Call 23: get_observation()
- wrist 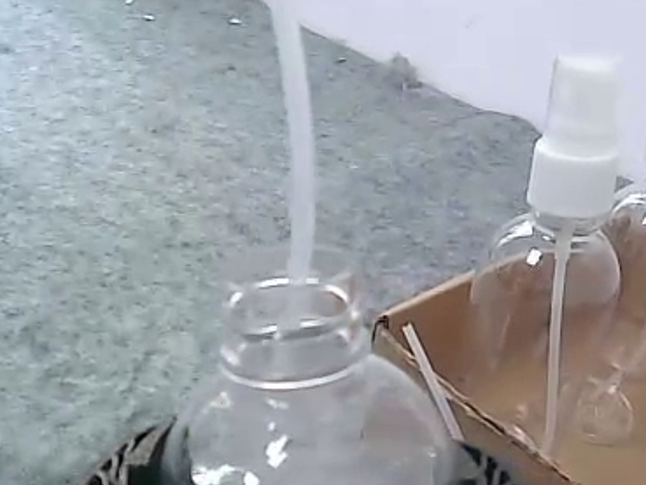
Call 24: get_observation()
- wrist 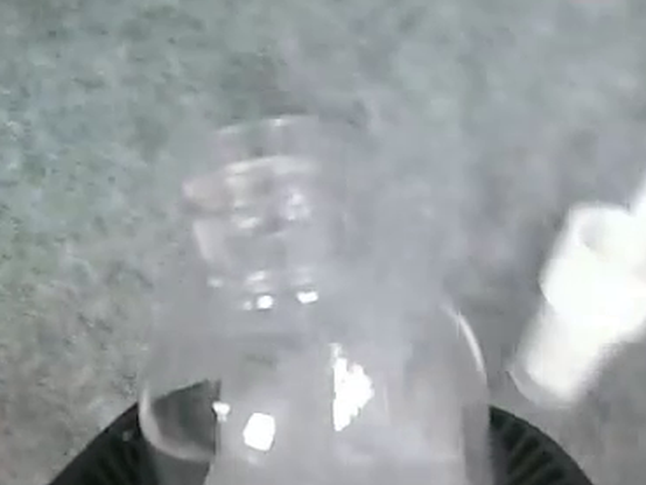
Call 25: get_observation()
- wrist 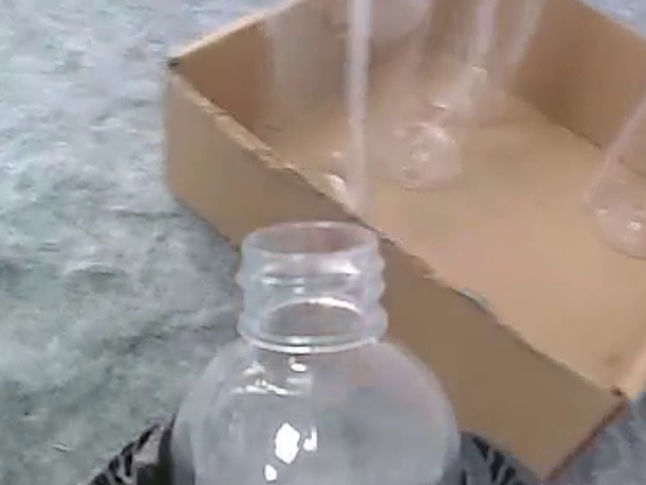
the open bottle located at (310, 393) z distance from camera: 11.0 cm.
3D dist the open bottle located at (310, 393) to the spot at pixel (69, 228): 16.5 cm.
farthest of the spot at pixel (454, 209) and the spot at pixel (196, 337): The spot at pixel (454, 209).
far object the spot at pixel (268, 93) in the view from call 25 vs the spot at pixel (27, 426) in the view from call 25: The spot at pixel (268, 93) in the view from call 25.
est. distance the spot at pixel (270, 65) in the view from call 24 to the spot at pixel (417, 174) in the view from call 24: 3.7 cm.
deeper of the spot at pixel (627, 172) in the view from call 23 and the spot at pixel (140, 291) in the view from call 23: The spot at pixel (627, 172) in the view from call 23.
